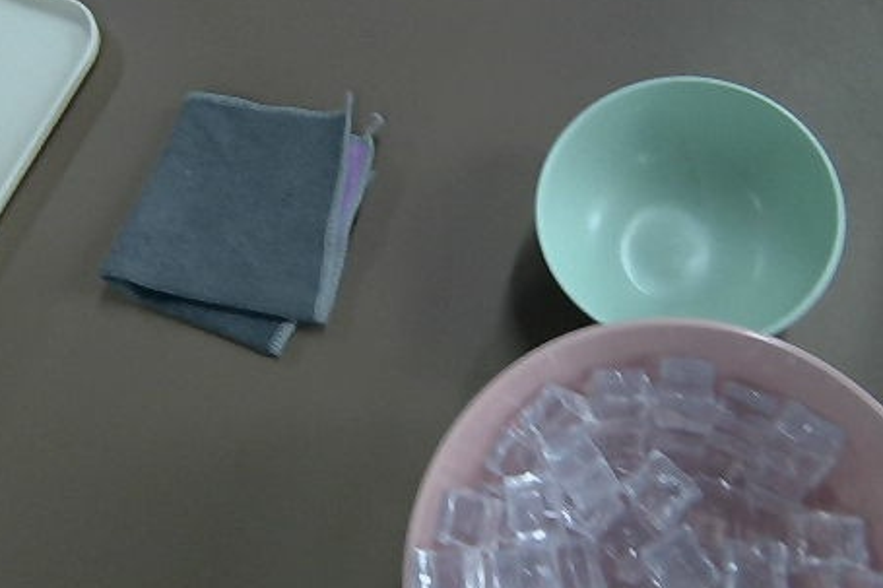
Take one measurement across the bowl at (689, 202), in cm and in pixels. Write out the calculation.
Real size: about 13.8 cm
Opposite edges: (536, 191), (842, 212)
Apparent size = sqrt((842 - 536)^2 + (212 - 191)^2) = 307 px
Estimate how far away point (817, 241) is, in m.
0.413
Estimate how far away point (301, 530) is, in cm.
44.3
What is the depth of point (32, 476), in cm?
47.5
